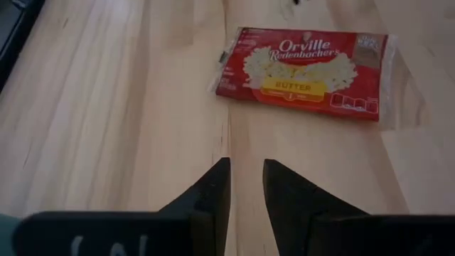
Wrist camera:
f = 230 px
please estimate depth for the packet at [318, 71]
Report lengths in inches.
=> 9.5 inches
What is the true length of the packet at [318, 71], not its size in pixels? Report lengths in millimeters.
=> 189 millimeters
